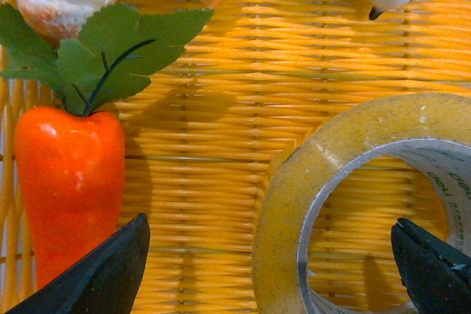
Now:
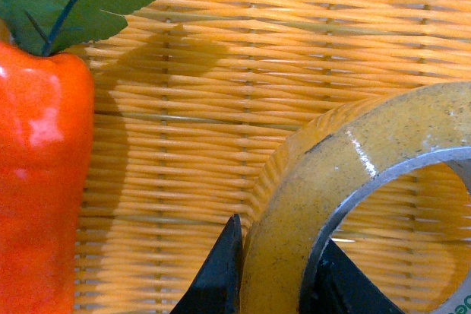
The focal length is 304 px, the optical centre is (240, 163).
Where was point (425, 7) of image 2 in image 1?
[405, 55]
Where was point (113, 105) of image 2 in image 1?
[138, 150]
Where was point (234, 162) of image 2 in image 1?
[246, 196]
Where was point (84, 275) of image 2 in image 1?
hidden
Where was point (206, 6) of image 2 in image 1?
[217, 62]
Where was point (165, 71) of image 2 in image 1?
[183, 119]
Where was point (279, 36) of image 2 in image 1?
[281, 85]
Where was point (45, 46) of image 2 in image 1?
[86, 108]
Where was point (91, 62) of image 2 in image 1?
[120, 114]
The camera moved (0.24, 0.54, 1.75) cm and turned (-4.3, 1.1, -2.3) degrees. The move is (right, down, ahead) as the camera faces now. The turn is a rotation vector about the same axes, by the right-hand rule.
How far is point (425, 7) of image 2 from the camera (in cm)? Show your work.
In image 1: (405, 55)
Lens distortion: small
Corrected for the turn = (405, 55) rotated by (4.3, -1.1, 2.3) degrees = (407, 37)
Parallax in y = 37 − 7 = 30 px
Pixels from centre = 37 − 163 = -126 px
Depth = (focal length × move down − pixels from centre × move ahead) / parallax = (304 × 0.54 − (-126) × 1.75) / 30 = (164.16 − (-220.5)) / 30 = 384.66 / 30 = 12.8 cm
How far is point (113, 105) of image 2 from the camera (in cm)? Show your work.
In image 1: (138, 150)
Lens distortion: small
Corrected for the turn = (138, 150) rotated by (4.3, -1.1, 2.3) degrees = (132, 123)
Parallax in x = 132 − 113 = 19 px
Pixels from centre = 132 − 240 = -108 px
Depth = (focal length × move right − pixels from centre × move ahead) / parallax = (304 × 0.24 − (-108) × 1.75) / 19 = (72.96 − (-189)) / 19 = 261.96 / 19 = 13.8 cm
